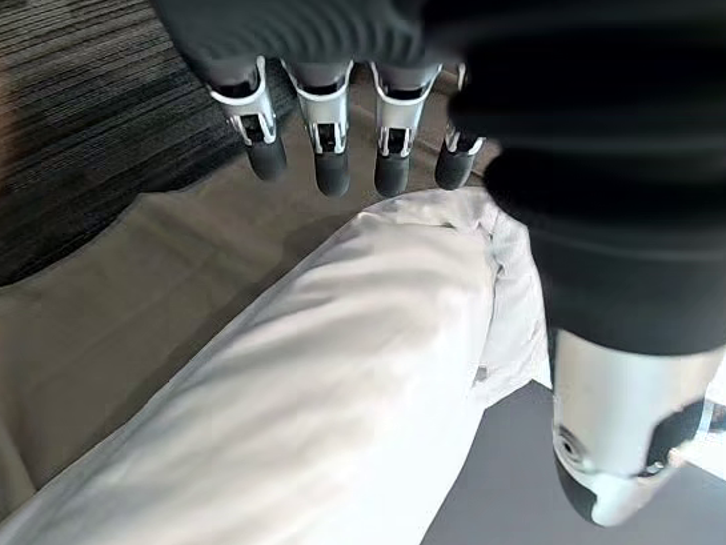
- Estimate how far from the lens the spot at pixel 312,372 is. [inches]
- 12.2 inches
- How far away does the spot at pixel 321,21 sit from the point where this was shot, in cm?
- 7.1 centimeters
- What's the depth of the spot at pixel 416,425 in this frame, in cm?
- 34.5 centimeters
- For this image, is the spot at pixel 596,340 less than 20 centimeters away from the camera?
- Yes
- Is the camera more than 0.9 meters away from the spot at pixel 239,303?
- No
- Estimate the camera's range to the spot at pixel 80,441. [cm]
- 29.6 centimeters
